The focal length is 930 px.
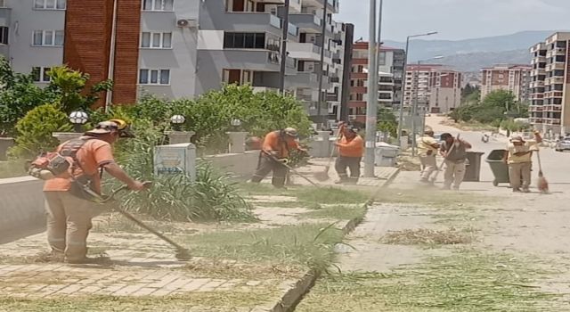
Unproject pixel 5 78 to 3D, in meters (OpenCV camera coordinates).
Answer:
(-9.12, -2.55, 30.44)

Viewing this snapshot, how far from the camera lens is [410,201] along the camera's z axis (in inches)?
817

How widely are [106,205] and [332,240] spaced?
3.70 m

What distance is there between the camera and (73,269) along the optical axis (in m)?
8.60

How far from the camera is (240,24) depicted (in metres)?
56.4

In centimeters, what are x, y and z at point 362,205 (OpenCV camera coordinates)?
(149, 96, 1800)

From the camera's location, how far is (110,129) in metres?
9.11

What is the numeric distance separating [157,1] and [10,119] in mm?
28663

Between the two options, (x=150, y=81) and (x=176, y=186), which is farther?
(x=150, y=81)

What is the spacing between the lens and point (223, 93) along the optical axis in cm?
3841

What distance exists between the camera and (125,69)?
54.7 metres

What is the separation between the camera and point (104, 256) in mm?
9492

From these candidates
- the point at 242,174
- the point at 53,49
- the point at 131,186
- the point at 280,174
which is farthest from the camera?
the point at 53,49

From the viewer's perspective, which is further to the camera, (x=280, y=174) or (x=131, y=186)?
(x=280, y=174)

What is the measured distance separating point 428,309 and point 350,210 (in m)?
8.56

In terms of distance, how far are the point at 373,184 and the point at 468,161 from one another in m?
4.40

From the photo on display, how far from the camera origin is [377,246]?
12.6 metres

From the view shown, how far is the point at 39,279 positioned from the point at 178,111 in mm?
19498

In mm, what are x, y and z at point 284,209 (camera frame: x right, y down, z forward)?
(-8, 940, 16516)

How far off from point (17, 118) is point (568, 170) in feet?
75.2

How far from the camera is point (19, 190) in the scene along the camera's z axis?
1166cm

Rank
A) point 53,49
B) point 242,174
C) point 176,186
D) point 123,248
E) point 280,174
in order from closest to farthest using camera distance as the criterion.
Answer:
point 123,248, point 176,186, point 280,174, point 242,174, point 53,49

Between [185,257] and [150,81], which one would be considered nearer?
[185,257]
